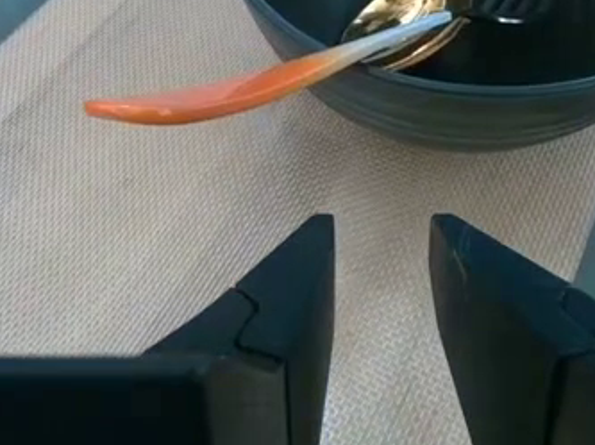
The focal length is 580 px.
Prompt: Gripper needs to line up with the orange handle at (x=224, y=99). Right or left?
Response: left

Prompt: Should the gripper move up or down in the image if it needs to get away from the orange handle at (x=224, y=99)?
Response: down

